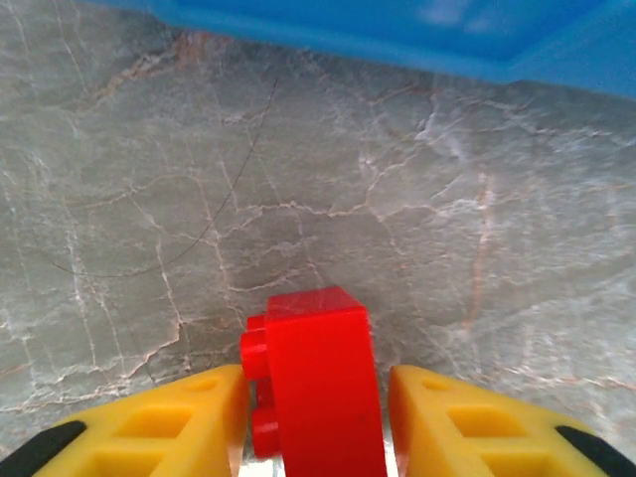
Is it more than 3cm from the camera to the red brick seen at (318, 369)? Yes
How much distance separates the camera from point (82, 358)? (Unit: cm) 9.7cm
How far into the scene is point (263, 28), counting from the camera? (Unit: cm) 7.5cm
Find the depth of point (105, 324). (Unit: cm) 9.8cm
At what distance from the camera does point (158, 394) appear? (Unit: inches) 2.9in
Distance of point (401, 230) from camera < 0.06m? No
